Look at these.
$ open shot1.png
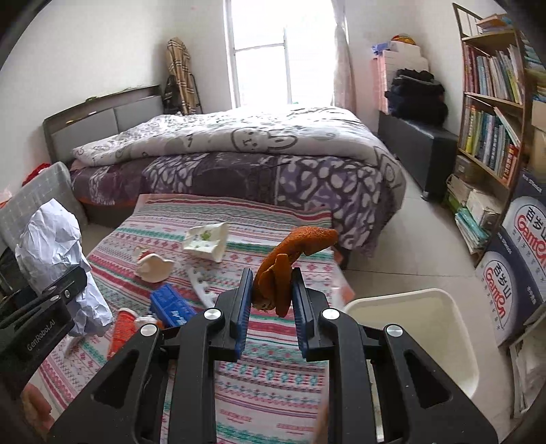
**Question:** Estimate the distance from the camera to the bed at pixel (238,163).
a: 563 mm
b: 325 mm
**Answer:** a

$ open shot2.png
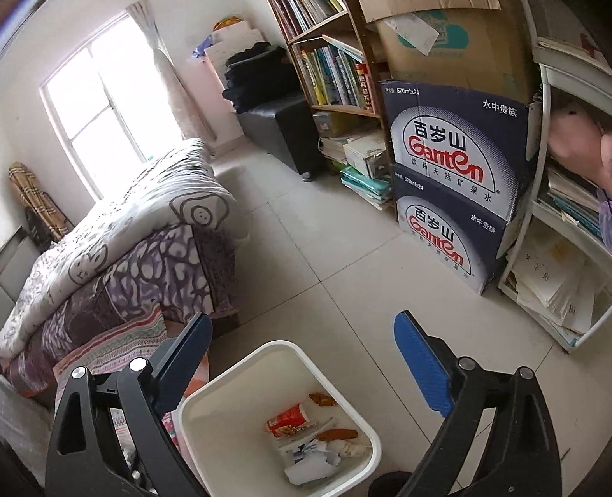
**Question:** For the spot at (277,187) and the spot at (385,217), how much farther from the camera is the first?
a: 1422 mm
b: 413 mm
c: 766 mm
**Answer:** b

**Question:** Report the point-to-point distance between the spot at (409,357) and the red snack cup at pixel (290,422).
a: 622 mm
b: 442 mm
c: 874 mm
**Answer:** b

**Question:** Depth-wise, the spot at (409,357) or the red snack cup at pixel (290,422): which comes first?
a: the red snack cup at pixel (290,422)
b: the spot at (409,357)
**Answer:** b

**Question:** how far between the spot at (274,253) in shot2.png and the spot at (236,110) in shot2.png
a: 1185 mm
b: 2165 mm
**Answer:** a

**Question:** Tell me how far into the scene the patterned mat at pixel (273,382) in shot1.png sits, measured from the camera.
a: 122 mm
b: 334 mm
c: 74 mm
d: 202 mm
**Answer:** d

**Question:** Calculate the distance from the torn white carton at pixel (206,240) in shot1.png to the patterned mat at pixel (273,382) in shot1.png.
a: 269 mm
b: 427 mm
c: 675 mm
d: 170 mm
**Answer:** a

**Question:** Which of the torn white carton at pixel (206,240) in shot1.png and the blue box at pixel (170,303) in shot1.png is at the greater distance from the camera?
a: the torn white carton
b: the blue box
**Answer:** a

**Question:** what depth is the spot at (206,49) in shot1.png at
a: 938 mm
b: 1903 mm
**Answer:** b

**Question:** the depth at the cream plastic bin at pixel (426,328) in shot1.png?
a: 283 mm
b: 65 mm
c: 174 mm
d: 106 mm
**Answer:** a

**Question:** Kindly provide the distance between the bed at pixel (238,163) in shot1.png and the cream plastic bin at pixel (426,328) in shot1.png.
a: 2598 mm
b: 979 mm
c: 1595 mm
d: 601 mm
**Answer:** d

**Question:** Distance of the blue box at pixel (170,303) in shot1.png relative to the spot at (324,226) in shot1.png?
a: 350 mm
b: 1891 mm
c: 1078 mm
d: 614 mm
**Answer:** a

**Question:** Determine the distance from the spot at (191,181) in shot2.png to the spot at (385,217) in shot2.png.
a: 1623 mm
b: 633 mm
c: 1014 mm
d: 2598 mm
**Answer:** b

